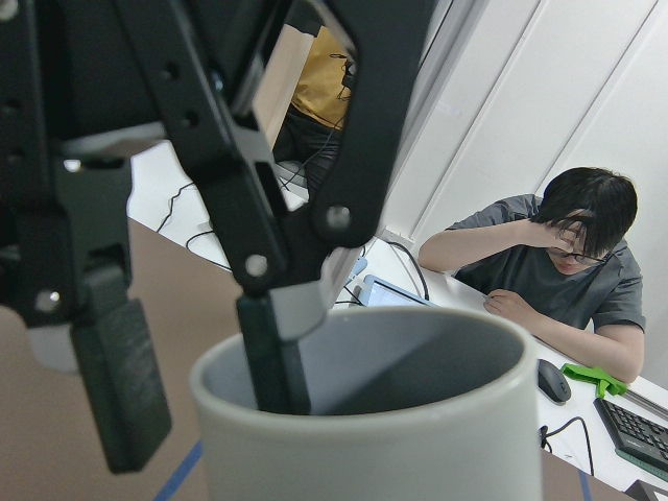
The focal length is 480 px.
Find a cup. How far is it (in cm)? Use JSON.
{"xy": [423, 391], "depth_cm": 14.9}
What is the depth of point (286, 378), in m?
0.126
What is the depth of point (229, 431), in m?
0.096
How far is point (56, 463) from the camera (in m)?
0.348
